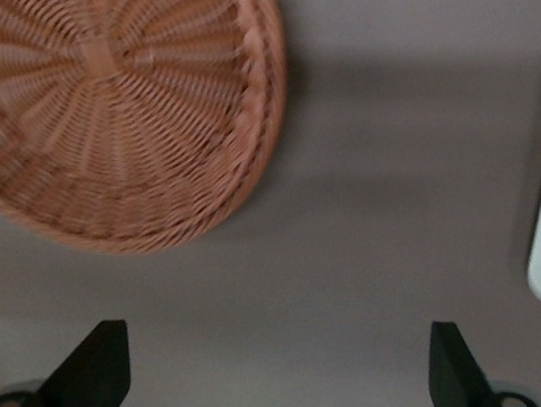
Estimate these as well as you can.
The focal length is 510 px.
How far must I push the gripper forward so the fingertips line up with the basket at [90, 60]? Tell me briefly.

0.246 m more.

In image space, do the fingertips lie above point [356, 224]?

No.

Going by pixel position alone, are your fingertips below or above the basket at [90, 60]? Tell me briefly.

In the photo, the fingertips are below the basket at [90, 60].

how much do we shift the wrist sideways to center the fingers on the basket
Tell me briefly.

Should be 0.163 m left.

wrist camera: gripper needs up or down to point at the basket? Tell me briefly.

Shift up, then it points at the basket.

